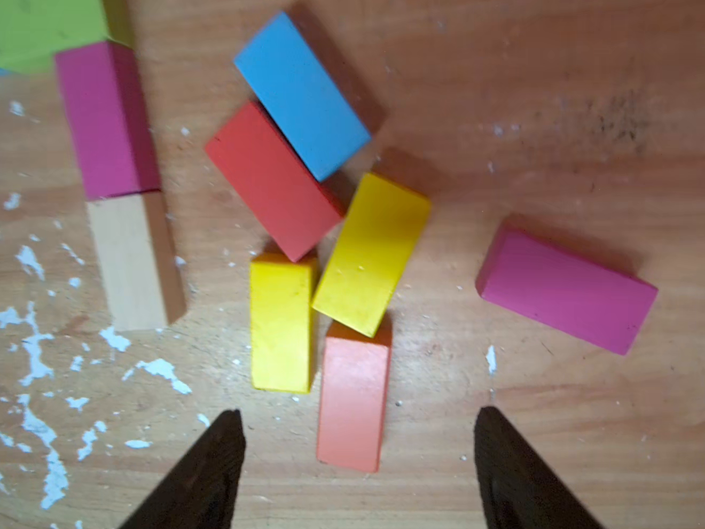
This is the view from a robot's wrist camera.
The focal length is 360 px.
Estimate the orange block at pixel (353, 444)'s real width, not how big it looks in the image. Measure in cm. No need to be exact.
3 cm
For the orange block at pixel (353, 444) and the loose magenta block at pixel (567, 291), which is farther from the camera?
The orange block
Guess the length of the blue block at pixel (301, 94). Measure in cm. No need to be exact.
6 cm
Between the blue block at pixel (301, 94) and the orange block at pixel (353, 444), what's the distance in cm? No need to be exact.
15 cm
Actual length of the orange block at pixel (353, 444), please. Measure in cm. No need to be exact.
6 cm
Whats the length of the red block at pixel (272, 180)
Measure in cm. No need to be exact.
6 cm
